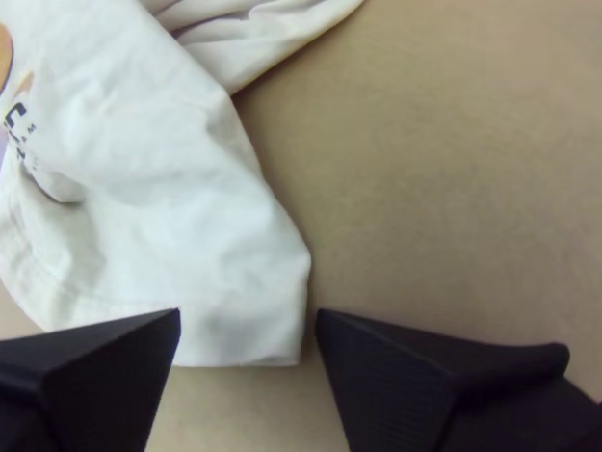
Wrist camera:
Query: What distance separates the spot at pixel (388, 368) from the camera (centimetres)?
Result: 6.4 cm, roughly.
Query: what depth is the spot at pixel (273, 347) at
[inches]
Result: About 4.4 in from the camera.
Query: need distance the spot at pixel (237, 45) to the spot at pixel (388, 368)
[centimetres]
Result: About 16.9 cm apart.
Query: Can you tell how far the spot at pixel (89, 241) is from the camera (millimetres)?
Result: I'd say 160 mm.
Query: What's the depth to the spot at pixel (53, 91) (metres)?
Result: Its depth is about 0.120 m.
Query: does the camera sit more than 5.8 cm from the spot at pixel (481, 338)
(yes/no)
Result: yes
